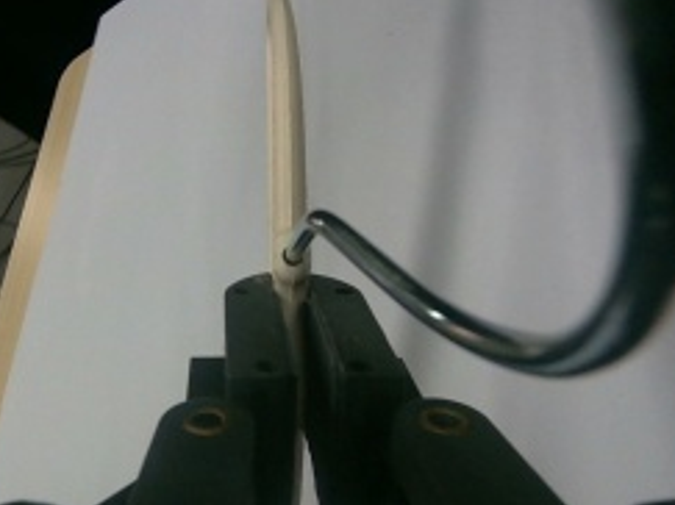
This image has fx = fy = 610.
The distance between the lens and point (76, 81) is 23 in.
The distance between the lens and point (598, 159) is 10 in.
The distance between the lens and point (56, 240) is 18 in.
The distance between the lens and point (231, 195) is 14 in.
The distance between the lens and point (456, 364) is 10 in.
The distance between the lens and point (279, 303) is 4 in.
